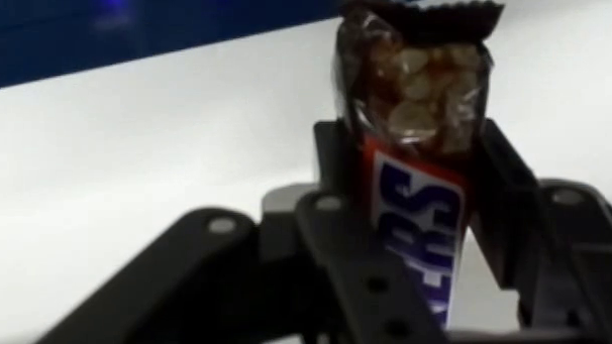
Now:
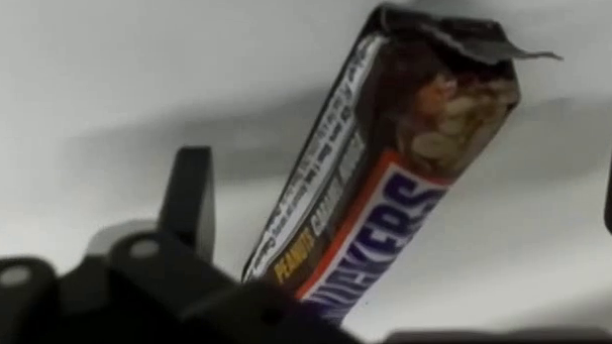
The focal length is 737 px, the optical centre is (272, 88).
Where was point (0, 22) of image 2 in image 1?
[74, 118]
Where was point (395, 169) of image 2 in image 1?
moved
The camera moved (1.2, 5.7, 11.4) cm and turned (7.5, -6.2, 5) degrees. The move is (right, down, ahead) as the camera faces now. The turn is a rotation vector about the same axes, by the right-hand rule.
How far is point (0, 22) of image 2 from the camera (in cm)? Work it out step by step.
Match in image 1: (74, 118)
Lens distortion: small
Corrected for the turn = (74, 118) rotated by (-7.5, 6.2, -5) degrees = (163, 228)
Parallax in y = 228 - 22 = 206 px
Pixels from centre = 228 - 88 = 140 px
Depth = (focal length * move down - pixels from centre * move ahead) / parallax = (737 * 5.7 - 140 * 11.4) / 206 = (4200.9 - 1596) / 206 = 2604.9 / 206 = 12.6 cm
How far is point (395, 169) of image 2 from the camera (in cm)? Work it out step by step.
Match in image 1: it moved, so can't triangulate
Depth ≈ 14.8 cm
